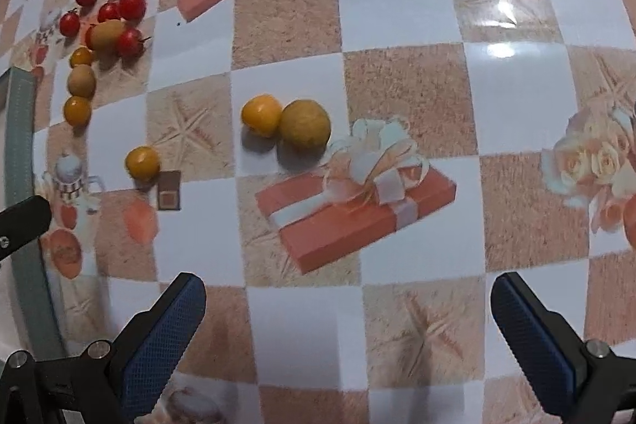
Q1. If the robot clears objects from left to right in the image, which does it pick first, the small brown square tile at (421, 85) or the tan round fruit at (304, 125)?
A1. The tan round fruit

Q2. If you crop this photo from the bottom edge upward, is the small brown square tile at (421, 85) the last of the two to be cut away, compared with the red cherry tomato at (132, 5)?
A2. No

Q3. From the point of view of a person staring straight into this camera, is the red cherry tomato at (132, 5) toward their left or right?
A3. Right

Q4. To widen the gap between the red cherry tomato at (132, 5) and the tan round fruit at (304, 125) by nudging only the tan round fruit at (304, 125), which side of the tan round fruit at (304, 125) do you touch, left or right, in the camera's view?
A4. Left

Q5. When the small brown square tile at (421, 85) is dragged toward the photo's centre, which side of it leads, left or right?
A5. Left

